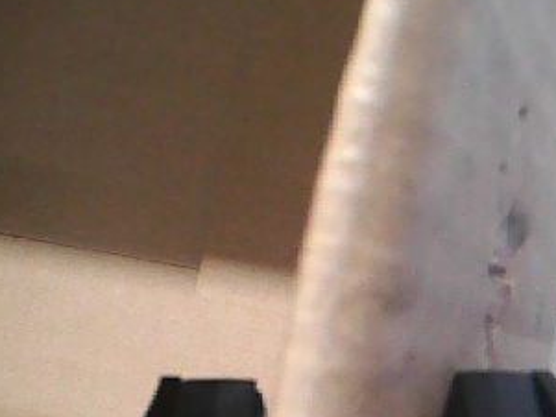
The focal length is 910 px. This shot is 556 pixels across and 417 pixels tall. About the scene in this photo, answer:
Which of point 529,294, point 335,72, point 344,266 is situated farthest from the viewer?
point 335,72

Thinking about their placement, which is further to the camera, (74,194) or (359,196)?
(74,194)

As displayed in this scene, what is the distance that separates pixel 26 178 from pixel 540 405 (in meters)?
0.328

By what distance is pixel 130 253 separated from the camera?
370 millimetres

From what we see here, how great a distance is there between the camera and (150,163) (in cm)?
37.4

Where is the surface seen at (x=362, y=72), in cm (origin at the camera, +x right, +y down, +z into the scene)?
(0.8, -1.4, 9.0)

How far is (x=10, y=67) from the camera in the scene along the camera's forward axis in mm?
408

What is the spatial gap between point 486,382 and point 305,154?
244 millimetres

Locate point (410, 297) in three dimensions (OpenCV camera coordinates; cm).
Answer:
(1.4, 0.9, 9.4)

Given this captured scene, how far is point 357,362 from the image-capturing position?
3.40 inches

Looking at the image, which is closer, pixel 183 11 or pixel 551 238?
pixel 551 238

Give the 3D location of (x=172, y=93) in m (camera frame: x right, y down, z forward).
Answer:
(-0.043, -0.047, 0.373)

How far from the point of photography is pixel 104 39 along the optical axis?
39.0cm

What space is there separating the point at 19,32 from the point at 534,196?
309mm

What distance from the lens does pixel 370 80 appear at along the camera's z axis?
0.293ft

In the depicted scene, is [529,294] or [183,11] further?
[183,11]

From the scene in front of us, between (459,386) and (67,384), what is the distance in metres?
0.289

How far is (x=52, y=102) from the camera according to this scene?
0.398 m

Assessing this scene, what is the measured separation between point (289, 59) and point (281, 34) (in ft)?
0.036

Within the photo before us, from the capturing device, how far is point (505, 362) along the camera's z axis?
0.468 feet

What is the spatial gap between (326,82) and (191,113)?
0.061 metres

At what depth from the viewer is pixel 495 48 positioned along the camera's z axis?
112 mm

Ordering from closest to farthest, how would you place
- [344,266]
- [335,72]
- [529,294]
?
[344,266]
[529,294]
[335,72]
